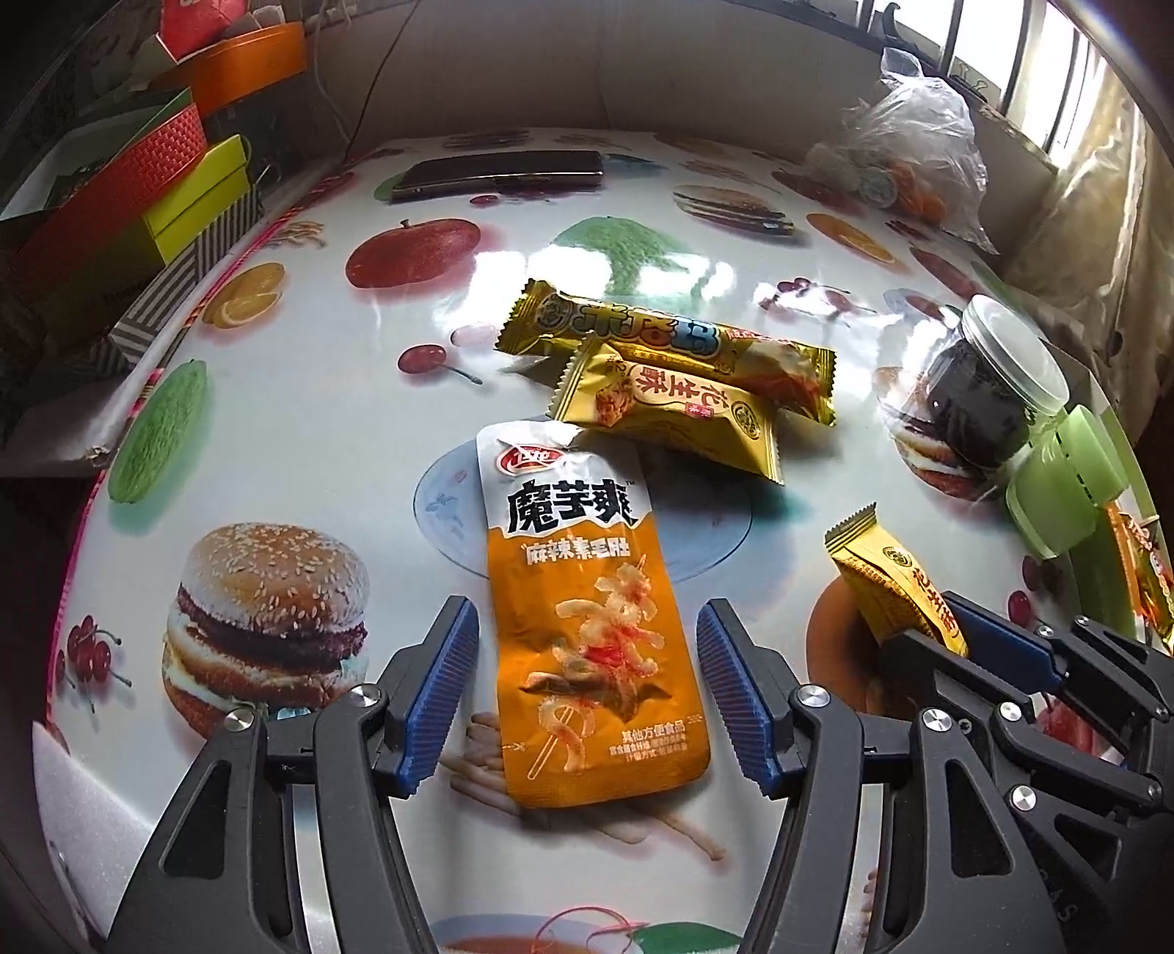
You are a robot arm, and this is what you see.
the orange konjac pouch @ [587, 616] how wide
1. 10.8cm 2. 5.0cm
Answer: 2
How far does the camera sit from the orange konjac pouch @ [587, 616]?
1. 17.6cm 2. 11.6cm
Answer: 2
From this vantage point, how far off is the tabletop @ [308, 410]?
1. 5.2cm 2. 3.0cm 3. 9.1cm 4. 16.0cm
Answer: 4
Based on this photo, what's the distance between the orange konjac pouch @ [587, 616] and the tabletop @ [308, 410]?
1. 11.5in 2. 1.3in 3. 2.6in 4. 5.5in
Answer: 4
